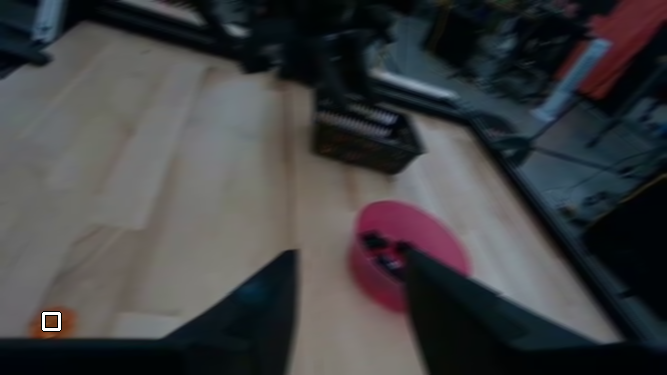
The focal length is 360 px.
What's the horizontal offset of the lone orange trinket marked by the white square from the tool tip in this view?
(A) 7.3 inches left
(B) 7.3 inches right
(A)
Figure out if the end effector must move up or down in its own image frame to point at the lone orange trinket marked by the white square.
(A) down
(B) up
(A)
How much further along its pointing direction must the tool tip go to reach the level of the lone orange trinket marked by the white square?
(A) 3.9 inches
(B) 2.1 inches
(A)
